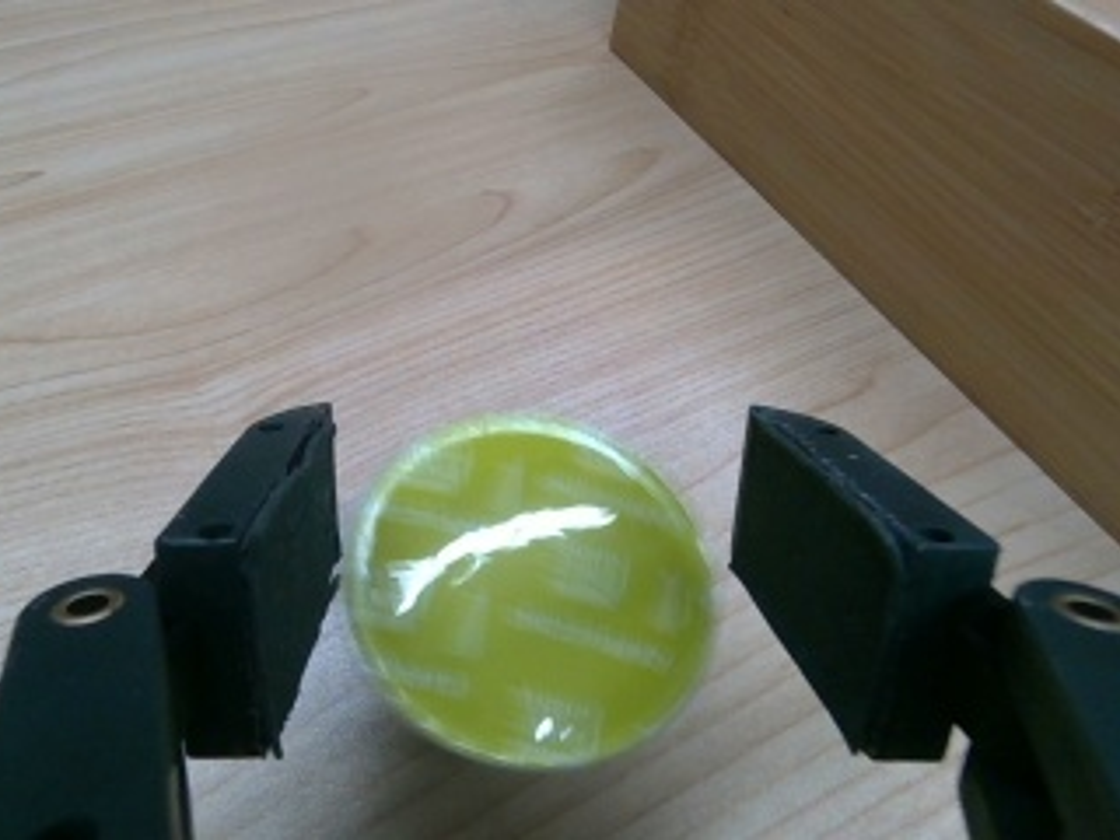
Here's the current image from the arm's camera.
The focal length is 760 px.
true width of the yellow-green capsule - 4 centimeters
